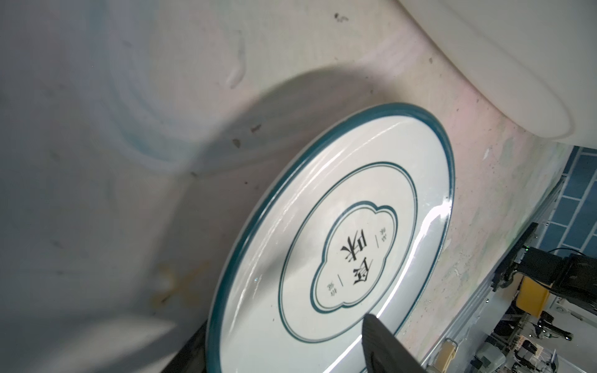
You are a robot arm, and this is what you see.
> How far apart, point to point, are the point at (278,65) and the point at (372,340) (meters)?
0.101
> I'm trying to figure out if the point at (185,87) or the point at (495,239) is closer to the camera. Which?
point at (185,87)
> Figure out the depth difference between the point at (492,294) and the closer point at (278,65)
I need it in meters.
0.432
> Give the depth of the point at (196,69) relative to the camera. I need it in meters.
0.063
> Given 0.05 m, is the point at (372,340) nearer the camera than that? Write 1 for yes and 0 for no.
0
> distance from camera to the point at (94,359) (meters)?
0.071
